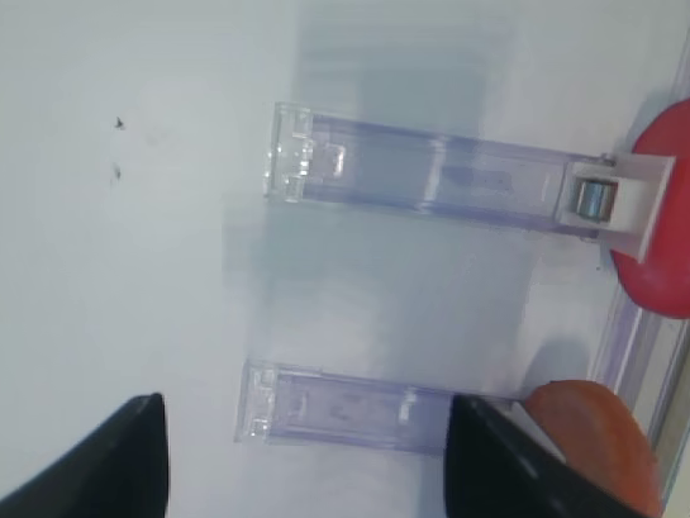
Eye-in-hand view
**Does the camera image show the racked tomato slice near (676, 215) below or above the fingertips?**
above

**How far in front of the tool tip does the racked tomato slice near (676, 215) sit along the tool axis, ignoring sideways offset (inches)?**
4.2 in

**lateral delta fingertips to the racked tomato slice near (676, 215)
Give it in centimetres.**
right by 13.0 cm

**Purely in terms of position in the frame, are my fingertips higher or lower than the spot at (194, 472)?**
higher

